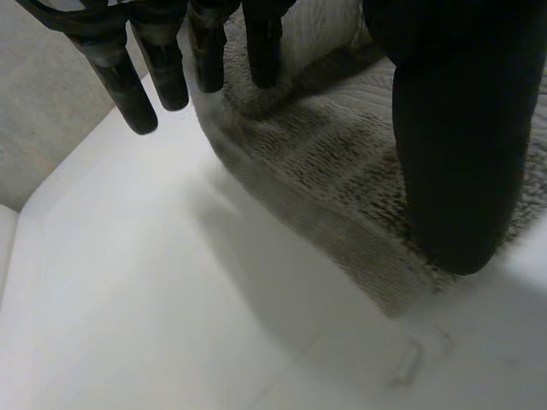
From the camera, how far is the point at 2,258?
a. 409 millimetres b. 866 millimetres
a.
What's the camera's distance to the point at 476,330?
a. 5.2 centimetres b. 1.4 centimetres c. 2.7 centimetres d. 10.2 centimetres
d.
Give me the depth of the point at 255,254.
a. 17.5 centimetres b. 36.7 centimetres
a.
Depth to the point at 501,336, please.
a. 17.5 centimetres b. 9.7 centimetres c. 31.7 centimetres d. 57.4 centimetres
b.
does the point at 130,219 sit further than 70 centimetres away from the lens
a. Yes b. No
b.
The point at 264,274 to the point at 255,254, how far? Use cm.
1.5 centimetres
